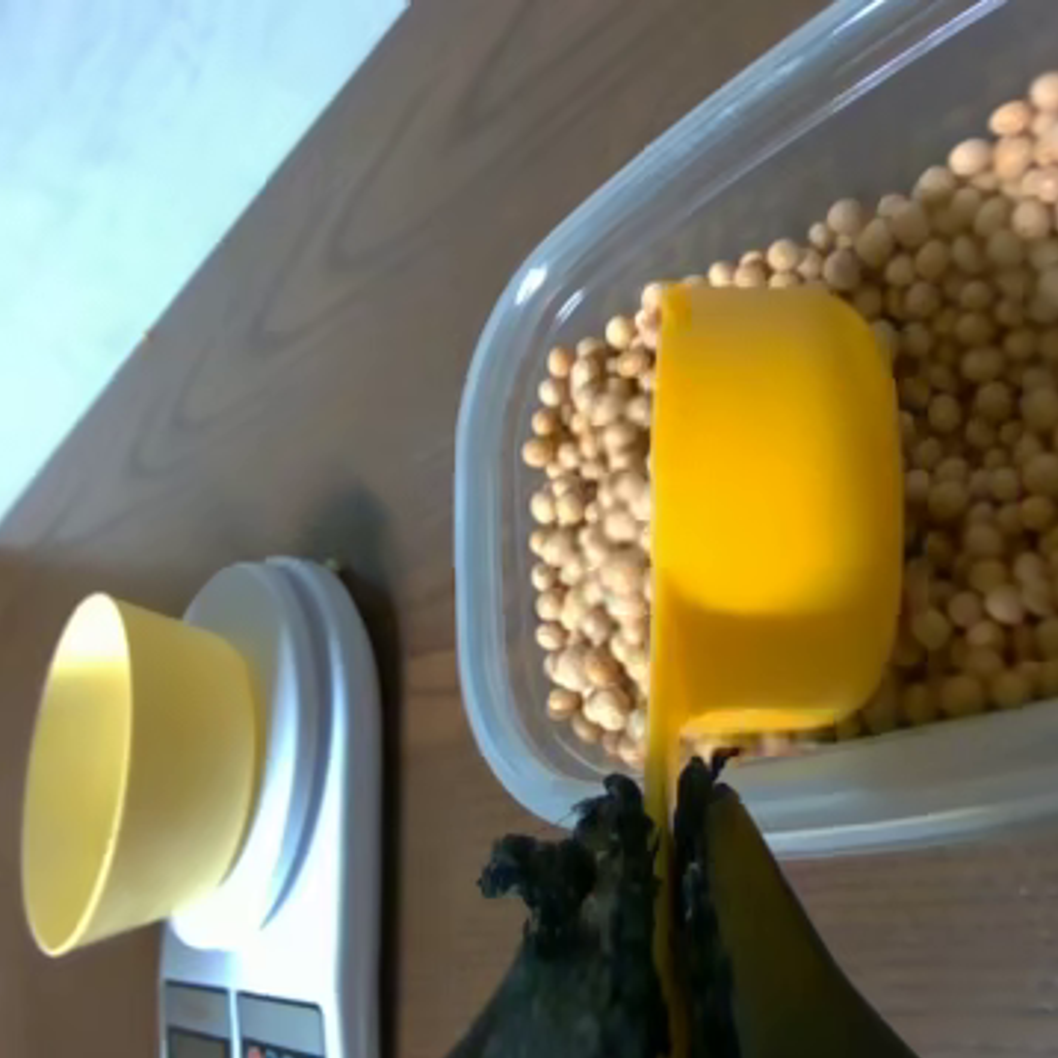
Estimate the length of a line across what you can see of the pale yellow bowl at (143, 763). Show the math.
Actual span: about 9.9 cm
Edges: (109, 935), (172, 622)
Span in pixels = sqrt((172 - 109)^2 + (935 - 622)^2) = 319 px
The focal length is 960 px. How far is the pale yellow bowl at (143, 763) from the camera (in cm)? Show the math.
Distance = focal length * actual span / span in pixels = 960 * 9.9 / 319 = 29.8 cm
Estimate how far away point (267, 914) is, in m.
0.326
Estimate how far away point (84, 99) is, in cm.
48.9
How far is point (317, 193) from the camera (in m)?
0.489
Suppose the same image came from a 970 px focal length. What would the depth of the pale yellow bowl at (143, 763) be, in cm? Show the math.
Distance = focal length * actual span / span in pixels = 970 * 9.9 / 319 = 30.1 cm
